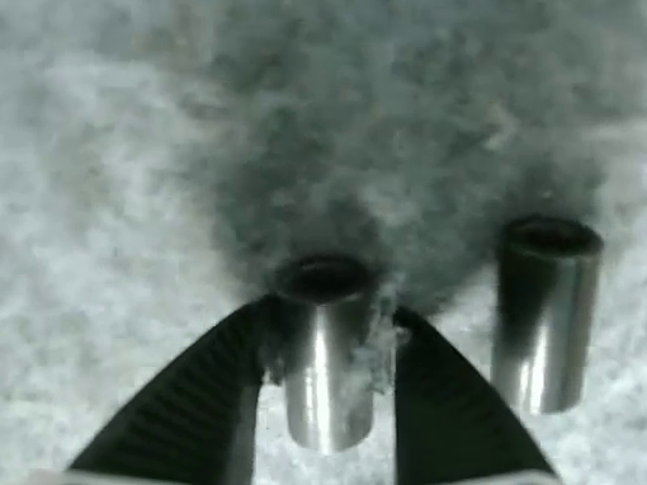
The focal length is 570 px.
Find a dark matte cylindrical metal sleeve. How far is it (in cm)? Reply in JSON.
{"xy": [547, 255], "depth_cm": 8.1}
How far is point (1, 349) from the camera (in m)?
0.104
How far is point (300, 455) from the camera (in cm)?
11.4
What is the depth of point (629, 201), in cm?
8.2
